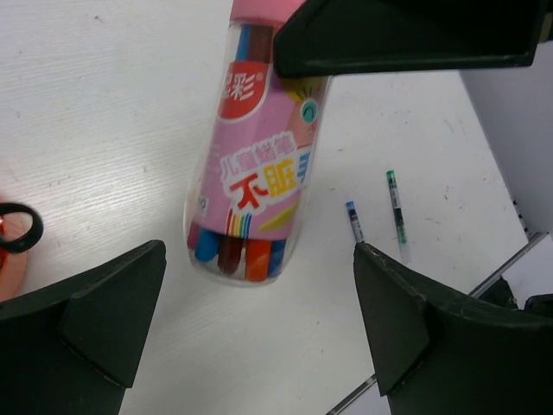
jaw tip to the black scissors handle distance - 15.8cm.
